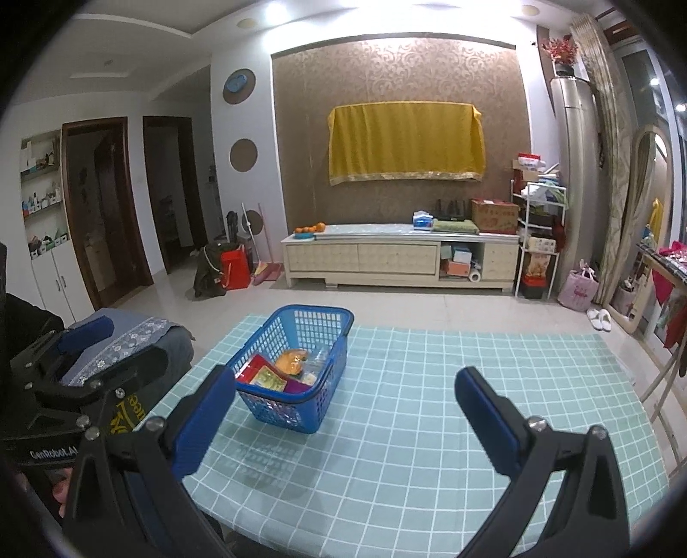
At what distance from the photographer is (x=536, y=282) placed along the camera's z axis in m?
1.480

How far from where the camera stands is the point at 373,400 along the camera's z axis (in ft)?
1.565

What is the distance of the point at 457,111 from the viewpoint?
141.3cm

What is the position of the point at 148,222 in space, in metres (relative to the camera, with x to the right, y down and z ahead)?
(-2.264, -0.795, 2.329)

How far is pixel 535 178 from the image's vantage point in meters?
1.322

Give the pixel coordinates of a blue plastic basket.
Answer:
[331,378]

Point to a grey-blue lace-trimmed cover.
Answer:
[129, 339]

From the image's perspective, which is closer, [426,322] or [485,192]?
[426,322]

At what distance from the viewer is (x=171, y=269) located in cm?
281.3

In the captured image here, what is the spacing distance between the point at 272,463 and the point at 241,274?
1.927 metres

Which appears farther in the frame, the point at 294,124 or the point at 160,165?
the point at 160,165

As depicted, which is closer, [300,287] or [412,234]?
[412,234]

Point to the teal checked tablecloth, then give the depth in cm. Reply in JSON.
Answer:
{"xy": [430, 408], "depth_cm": 44.1}

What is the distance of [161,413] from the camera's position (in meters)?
0.430

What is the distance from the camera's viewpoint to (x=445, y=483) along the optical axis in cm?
29.8

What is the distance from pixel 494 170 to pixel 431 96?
0.728 metres

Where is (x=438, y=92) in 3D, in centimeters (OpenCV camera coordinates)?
(68.8, -146.6, 142.8)

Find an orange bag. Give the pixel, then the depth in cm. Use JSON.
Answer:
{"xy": [293, 359], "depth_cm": 54.1}

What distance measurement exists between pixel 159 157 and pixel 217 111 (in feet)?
6.121

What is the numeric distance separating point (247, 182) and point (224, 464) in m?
2.229

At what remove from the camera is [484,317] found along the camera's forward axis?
1.427m
